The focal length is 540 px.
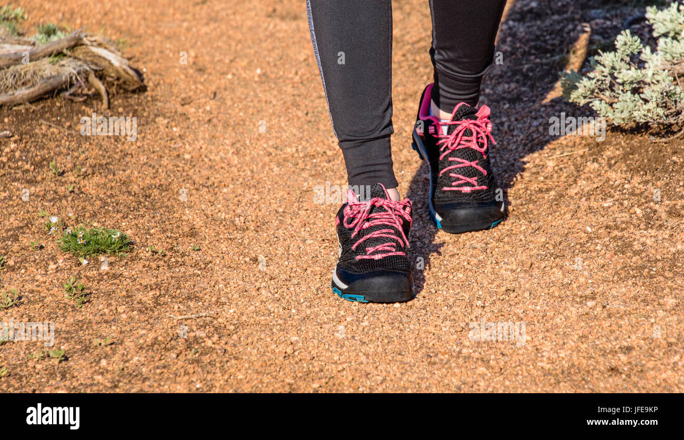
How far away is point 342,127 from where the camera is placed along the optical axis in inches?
81.7

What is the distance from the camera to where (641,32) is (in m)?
3.84

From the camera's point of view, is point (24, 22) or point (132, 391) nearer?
point (132, 391)

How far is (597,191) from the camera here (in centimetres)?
268

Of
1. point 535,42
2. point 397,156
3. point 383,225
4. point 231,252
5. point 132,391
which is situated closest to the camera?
point 132,391

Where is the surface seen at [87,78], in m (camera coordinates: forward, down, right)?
(3.69, -0.96, -1.72)

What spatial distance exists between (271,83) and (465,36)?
2085 millimetres

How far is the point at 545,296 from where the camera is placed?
86.0 inches

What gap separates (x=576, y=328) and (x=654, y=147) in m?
1.33

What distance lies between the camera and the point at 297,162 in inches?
132

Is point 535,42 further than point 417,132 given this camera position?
Yes

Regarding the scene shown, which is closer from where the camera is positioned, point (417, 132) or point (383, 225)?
point (383, 225)

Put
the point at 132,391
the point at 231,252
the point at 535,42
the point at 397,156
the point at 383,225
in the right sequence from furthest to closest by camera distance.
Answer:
the point at 535,42, the point at 397,156, the point at 231,252, the point at 383,225, the point at 132,391

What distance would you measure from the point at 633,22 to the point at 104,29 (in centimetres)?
411

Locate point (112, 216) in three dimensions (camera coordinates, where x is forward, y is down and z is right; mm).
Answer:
(2773, -17, -1171)

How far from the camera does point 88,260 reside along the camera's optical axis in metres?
2.47

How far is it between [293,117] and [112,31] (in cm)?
190

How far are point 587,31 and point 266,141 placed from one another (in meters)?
2.57

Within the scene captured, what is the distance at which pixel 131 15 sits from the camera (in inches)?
183

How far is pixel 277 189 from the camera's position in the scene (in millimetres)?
3102

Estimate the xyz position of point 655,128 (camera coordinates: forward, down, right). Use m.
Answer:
(2.88, -0.48, 1.66)

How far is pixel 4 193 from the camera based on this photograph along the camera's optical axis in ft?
9.35

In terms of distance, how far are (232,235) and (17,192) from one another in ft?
3.91
